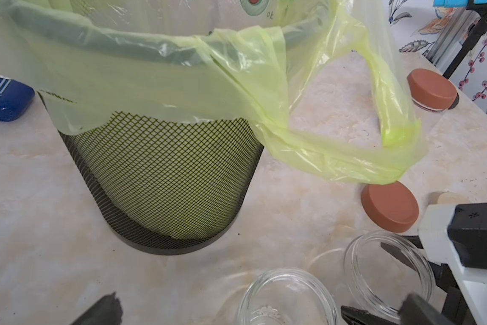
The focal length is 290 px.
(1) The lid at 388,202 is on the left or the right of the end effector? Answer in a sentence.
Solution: In this image, the lid at 388,202 sits on the gripper's right.
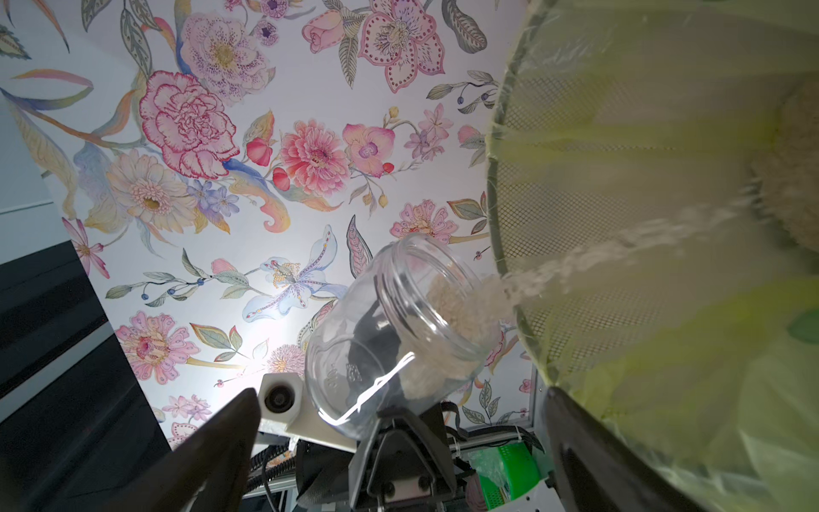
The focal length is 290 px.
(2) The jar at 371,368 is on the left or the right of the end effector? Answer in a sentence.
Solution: In this image, the jar at 371,368 sits on the gripper's left.
